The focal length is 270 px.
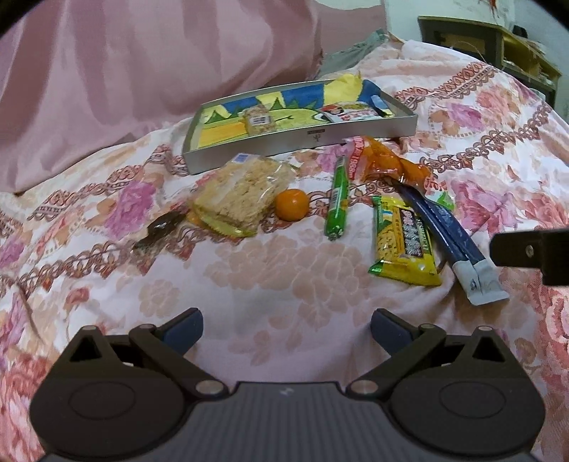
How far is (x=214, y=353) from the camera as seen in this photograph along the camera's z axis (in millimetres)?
156

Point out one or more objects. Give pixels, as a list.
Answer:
- tray [355,133]

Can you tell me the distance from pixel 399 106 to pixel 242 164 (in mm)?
299

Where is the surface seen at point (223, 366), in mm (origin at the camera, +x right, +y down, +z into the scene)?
(-40, 75, 149)

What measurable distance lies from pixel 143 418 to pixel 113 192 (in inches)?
14.59

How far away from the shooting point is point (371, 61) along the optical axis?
0.574 m

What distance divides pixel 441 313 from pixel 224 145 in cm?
31.0

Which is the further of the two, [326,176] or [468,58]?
[468,58]

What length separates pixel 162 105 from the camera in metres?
0.545

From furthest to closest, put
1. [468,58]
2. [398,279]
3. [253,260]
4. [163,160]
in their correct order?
[468,58], [163,160], [253,260], [398,279]

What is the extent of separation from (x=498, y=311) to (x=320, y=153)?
27.8cm

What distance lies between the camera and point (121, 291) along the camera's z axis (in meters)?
0.199

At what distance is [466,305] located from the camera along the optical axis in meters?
0.161

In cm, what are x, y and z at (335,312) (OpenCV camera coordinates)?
(3.2, 4.5, 17.4)

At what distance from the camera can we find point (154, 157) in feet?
1.074

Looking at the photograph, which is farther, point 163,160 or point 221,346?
point 163,160

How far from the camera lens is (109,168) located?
368 millimetres

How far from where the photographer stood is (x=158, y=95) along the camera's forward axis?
20.56 inches
